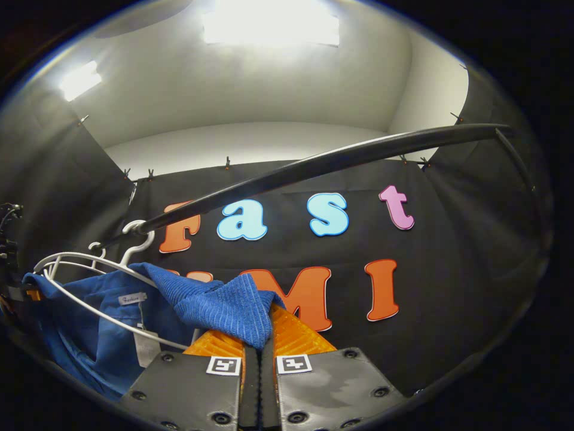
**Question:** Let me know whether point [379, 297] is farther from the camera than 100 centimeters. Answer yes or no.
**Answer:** no

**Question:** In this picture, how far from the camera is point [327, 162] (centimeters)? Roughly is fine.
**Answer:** 16 centimeters

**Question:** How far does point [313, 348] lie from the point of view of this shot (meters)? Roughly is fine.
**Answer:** 0.08 meters

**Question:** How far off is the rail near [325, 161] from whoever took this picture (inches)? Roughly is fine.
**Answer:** 6 inches

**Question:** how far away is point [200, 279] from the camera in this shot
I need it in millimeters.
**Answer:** 673 millimeters

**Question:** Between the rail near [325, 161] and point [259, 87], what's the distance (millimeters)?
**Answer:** 2311 millimeters

